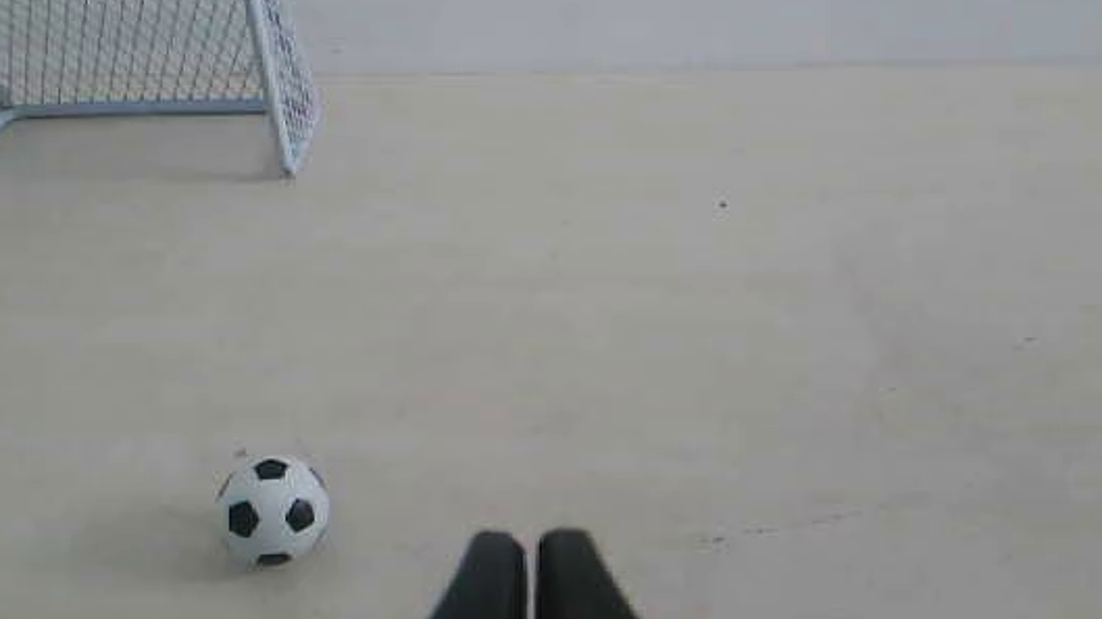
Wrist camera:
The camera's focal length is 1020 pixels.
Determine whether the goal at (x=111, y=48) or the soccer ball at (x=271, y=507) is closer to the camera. The soccer ball
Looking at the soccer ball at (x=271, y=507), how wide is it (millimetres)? 34 millimetres
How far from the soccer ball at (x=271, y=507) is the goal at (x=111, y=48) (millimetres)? 455 millimetres
